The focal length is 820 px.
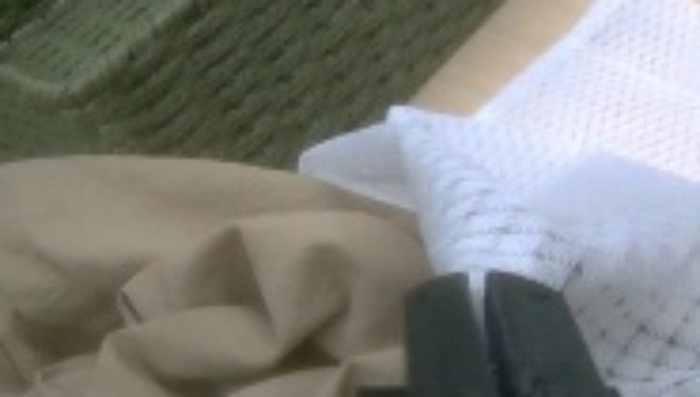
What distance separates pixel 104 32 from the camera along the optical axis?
50.9 cm

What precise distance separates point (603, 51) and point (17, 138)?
272 mm

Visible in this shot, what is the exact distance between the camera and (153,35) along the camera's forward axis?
0.294 meters

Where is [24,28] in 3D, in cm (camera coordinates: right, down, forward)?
(-19.7, -10.2, 52.5)

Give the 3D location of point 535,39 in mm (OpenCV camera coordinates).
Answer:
(96, -81, 428)

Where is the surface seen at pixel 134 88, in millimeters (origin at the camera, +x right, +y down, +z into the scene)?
(-74, -37, 296)

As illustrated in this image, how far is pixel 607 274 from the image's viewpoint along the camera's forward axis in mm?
155

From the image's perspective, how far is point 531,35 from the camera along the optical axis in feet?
1.412

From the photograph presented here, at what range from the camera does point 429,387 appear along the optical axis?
81 millimetres

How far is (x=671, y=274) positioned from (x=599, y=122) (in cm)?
22.7

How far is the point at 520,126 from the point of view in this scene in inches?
15.21

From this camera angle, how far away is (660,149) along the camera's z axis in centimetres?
35.7

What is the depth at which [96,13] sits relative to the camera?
52.4cm

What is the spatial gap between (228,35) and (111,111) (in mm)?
55

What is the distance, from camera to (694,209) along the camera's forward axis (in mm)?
170
